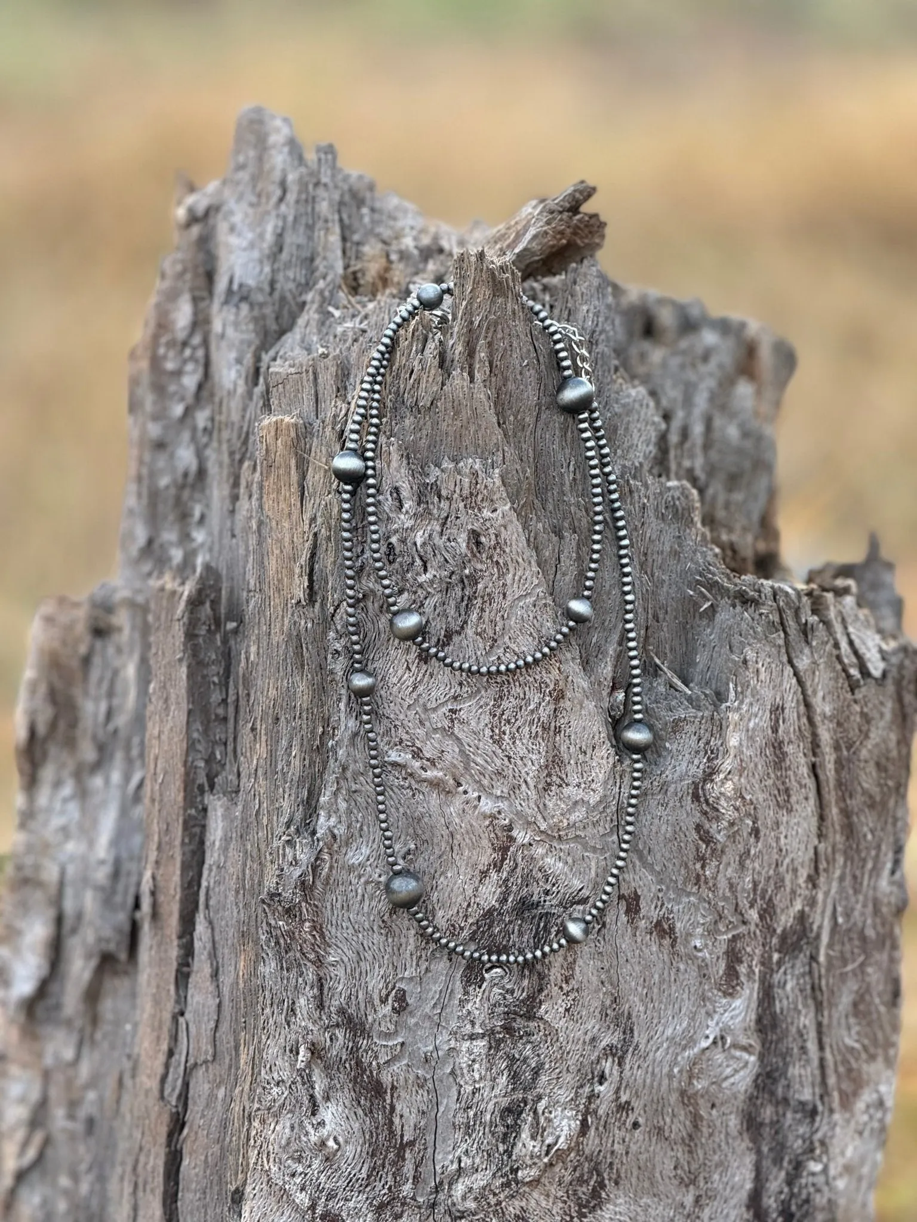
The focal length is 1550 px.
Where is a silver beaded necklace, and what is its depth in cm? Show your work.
Position in the image: (415, 626)
Endpoints: (449, 284), (513, 958)
Size in the image = √((513 − 449)² + (958 − 284)²) = 677 px
True size ≈ 23.0 cm
Depth = focal length × true size ÷ size in the image = 1550 × 23.0 ÷ 677 = 52.7 cm
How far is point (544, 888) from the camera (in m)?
0.53
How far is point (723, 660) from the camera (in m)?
0.55
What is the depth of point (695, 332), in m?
0.73
